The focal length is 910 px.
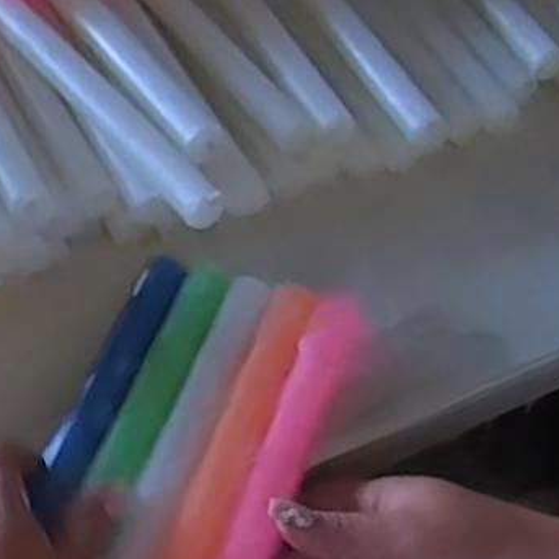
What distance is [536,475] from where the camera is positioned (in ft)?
3.090

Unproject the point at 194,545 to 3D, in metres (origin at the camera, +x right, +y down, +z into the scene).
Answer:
(-0.037, 0.114, 0.384)

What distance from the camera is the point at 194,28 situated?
560mm

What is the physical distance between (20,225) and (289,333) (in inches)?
5.55

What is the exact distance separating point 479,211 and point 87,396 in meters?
0.247

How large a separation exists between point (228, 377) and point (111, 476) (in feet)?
0.234

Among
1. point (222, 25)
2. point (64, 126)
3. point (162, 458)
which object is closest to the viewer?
point (162, 458)

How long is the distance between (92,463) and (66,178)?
0.164m

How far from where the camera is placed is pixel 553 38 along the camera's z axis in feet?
1.833

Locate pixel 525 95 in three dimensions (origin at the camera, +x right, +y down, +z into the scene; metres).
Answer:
(0.148, -0.110, 0.549)

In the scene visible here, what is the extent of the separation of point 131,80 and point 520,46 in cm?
23.3

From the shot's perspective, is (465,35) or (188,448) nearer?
(188,448)

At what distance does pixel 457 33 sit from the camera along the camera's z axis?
1.895 feet

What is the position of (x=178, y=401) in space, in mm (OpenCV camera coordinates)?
(-47, 58, 428)

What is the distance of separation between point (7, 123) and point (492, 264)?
0.272 m

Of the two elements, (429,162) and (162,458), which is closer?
(162,458)

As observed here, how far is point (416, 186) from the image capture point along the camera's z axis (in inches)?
20.85

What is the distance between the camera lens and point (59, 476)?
0.401 meters

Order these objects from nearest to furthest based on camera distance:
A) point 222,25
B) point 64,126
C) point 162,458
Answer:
point 162,458, point 64,126, point 222,25

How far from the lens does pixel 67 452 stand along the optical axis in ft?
1.350

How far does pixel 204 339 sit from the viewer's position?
449 mm

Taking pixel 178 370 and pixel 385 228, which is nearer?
pixel 178 370

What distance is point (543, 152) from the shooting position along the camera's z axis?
0.539m
